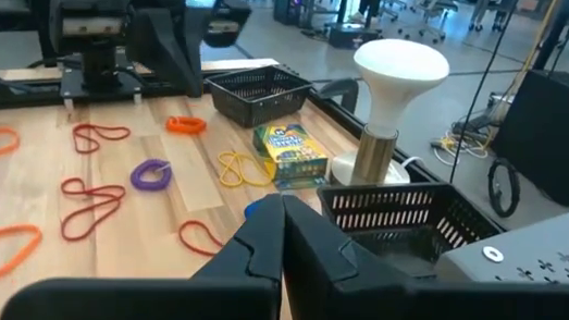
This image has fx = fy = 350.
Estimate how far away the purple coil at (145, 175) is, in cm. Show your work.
Actual span ~ 4.8 cm
Edges: (131, 175), (171, 175)
Apparent span = 171 - 131 = 40 px
Distance = focal length * actual span / apparent span = 350 * 4.8 / 40 = 42.0 cm
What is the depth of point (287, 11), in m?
4.74
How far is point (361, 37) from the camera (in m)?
4.17
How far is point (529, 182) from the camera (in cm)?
204.4
